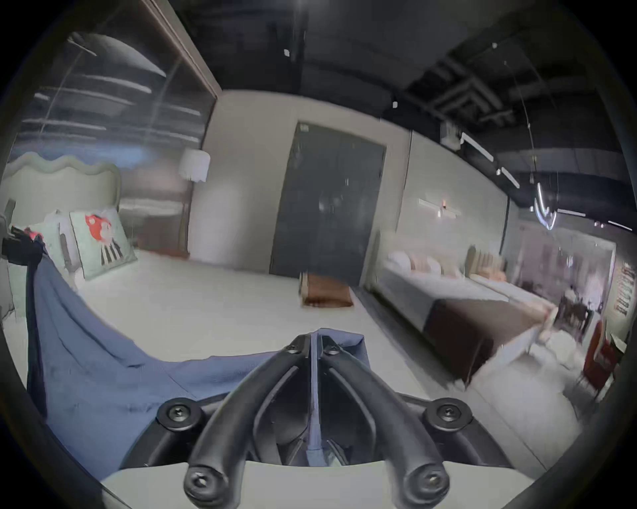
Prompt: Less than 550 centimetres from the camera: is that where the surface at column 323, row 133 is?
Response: yes

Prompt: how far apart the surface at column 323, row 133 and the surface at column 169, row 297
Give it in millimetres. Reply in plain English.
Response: The surface at column 169, row 297 lies at a distance from the surface at column 323, row 133 of about 2805 millimetres.

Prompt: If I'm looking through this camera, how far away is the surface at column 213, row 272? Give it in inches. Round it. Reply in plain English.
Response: The estimated depth of the surface at column 213, row 272 from the camera is 40 inches.

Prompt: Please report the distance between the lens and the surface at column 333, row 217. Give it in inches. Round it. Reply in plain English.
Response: Along the camera's viewing axis, the surface at column 333, row 217 is 109 inches out.

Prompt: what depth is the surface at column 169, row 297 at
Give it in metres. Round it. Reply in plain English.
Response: The range from the camera to the surface at column 169, row 297 is 0.64 metres.

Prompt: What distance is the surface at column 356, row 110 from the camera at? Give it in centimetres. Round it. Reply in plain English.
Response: The estimated depth of the surface at column 356, row 110 from the camera is 241 centimetres.

